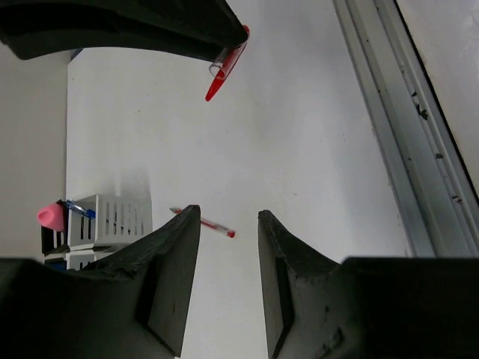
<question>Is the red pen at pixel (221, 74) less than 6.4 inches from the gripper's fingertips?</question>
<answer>Yes.</answer>
